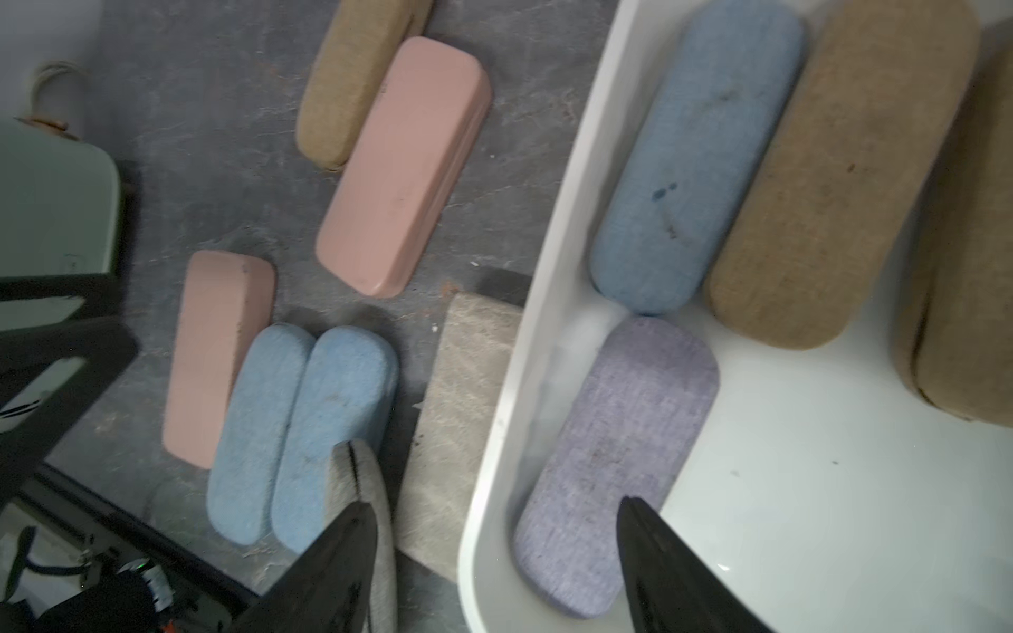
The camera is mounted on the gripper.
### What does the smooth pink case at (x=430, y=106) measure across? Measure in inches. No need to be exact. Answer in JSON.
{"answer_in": 3}

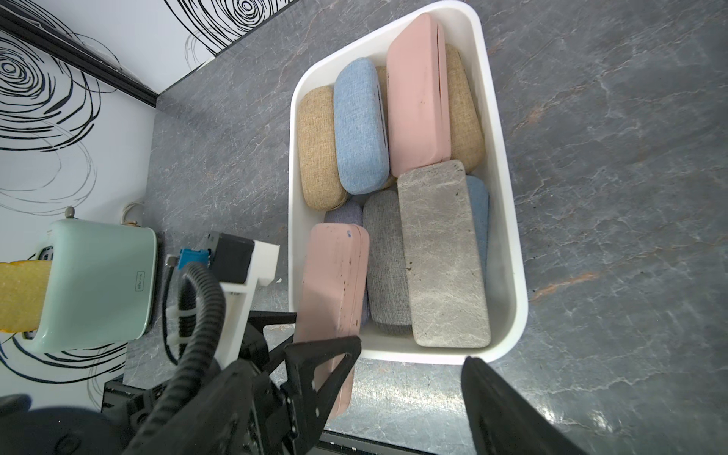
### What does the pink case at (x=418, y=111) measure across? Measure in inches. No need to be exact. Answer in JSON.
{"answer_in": 3}

